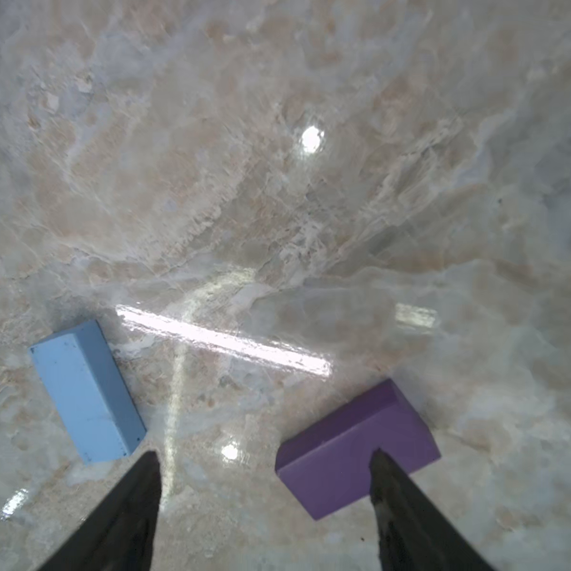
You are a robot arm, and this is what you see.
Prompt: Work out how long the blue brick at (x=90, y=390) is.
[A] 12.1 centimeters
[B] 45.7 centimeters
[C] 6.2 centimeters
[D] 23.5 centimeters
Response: [C] 6.2 centimeters

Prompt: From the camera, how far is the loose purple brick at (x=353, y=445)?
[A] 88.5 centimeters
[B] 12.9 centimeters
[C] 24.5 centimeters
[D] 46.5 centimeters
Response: [B] 12.9 centimeters

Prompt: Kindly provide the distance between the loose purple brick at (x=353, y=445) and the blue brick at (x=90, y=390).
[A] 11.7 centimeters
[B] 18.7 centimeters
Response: [A] 11.7 centimeters

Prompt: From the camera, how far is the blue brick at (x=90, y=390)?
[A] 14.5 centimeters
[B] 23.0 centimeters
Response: [A] 14.5 centimeters

